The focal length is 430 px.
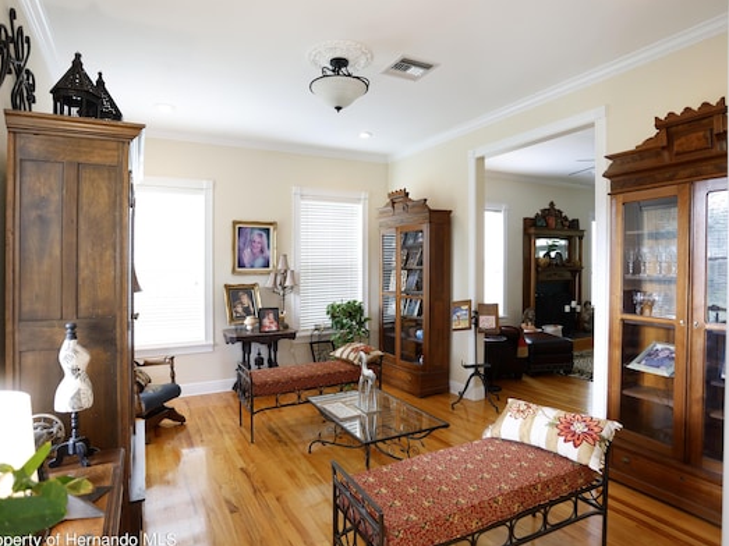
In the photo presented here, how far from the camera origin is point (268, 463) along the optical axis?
10.6ft

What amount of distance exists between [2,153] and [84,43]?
1309mm

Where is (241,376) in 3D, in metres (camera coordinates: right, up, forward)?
(-1.11, -0.94, 3.91)

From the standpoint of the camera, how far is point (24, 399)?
3.34ft

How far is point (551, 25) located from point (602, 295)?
74.0 inches

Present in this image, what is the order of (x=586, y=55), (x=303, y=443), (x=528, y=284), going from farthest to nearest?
1. (x=528, y=284)
2. (x=303, y=443)
3. (x=586, y=55)

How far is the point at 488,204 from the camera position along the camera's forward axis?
6.83m

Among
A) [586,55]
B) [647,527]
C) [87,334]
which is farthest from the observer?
[586,55]

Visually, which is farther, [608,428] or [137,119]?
[137,119]

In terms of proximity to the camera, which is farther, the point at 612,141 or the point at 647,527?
the point at 612,141

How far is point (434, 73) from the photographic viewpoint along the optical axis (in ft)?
10.8

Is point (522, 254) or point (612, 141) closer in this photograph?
point (612, 141)

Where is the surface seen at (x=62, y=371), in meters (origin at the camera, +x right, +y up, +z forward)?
(-1.28, -0.41, 1.82)

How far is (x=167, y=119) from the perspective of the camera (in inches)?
170

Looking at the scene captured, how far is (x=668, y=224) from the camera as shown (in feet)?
8.75

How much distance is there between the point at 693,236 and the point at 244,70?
3.20 m

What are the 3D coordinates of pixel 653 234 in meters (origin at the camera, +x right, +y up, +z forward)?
(1.88, 0.25, 2.77)

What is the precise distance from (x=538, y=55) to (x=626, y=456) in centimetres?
279

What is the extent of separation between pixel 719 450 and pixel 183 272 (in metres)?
4.82

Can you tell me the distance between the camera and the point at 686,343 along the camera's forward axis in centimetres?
251

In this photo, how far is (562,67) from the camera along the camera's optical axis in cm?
317

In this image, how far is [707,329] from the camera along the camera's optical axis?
2.43m

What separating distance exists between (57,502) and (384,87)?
3.50 m
